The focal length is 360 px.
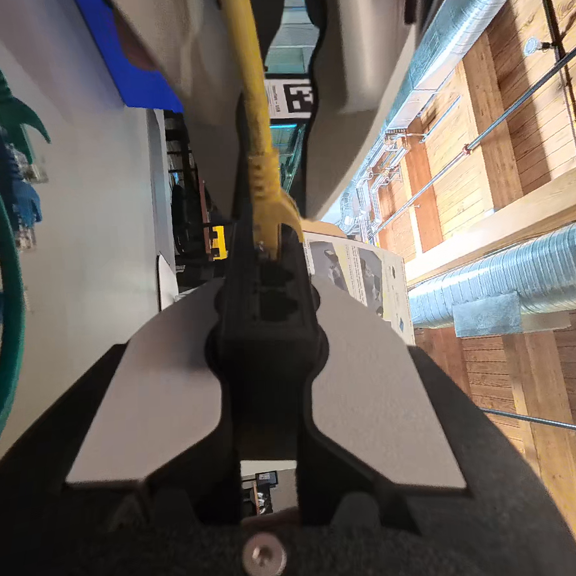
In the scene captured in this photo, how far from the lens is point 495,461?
0.067 metres

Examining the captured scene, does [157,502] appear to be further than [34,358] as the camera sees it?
No

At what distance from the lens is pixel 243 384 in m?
0.084

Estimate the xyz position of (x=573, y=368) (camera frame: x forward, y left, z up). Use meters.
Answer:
(3.017, -2.300, -0.670)

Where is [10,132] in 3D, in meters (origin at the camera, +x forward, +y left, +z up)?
(0.124, 0.098, 0.054)

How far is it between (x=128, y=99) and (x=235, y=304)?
0.394 metres

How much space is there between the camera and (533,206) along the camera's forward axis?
2.608 metres

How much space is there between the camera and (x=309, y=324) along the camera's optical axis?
0.083 m

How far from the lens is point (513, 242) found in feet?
9.873

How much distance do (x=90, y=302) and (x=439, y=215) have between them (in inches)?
195.00

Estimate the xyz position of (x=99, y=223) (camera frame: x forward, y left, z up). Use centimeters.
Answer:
(27.0, 14.6, 4.8)

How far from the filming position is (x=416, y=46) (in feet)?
0.344

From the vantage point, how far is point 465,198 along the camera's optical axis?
4.172 meters

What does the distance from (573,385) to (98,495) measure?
3860mm

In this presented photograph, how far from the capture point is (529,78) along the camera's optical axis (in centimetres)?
328.5

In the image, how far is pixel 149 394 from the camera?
76 mm

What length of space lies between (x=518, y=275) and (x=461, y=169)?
2275 mm

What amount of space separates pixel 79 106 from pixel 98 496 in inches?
11.22

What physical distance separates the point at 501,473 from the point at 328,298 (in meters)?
0.062
